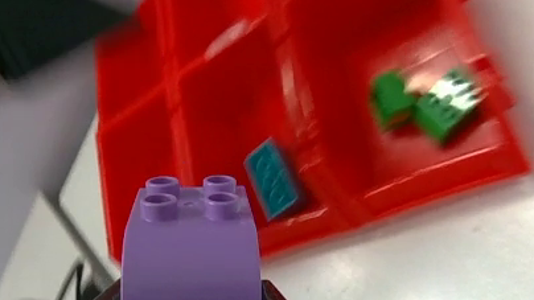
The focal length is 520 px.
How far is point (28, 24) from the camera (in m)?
0.250
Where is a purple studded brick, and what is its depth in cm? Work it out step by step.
Pixel: (190, 259)
Endpoints: (122, 269), (260, 265)
Span in the image = √((260 - 122)² + (269 - 265)²) = 138 px
Actual span ≈ 3.3 cm
Depth = focal length · actual span / span in the image = 520 · 3.3 / 138 = 12.4 cm
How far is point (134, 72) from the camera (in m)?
0.610
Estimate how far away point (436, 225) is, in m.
0.375
